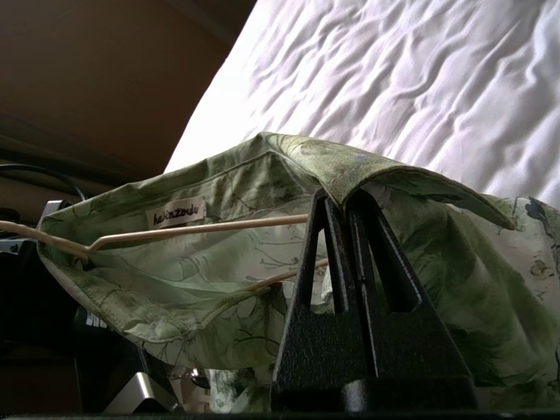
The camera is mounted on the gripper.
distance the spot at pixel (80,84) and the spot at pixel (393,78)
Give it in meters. roughly 1.29 m
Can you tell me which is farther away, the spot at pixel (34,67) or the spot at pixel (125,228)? the spot at pixel (34,67)
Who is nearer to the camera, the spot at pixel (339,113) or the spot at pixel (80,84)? the spot at pixel (339,113)
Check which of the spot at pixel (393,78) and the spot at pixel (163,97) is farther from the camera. the spot at pixel (163,97)
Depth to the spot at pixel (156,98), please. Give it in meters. roughly 1.53 m
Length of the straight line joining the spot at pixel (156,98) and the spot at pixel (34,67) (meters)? roughly 0.39 m
